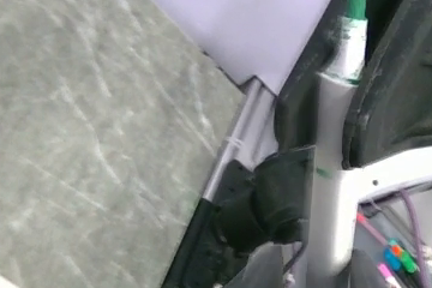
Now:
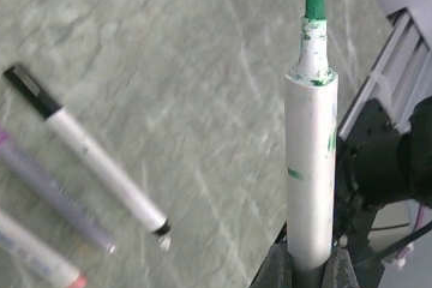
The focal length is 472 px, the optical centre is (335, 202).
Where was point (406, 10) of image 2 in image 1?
[255, 77]
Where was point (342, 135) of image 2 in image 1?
[208, 197]
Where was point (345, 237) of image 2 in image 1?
[219, 285]
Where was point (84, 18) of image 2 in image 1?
out of view
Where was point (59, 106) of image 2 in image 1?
out of view
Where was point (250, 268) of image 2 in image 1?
out of view
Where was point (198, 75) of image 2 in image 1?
[56, 175]
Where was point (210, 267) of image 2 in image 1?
out of view
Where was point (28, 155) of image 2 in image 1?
out of view
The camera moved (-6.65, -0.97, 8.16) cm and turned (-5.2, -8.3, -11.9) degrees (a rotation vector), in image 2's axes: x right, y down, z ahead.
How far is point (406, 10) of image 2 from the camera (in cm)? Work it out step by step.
Match in image 1: (255, 77)
Lens distortion: small
Without the rotation = (255, 77) rotated by (5.2, 8.3, 11.9) degrees = (355, 25)
Disparity in x = 355 - 406 = -51 px
Pixels from centre = 355 - 335 = 20 px
Depth = (focal length · move right - pixels from centre · move ahead) / disparity = (472 · (-6.65) - 20 · 8.16) / (-51) = (-3138.8 - 163.2) / (-51) = -3302 / (-51) = 64.7 cm
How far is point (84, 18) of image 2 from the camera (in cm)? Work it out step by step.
Match in image 1: out of view, so can't triangulate
Depth by eye ≈ 28.8 cm
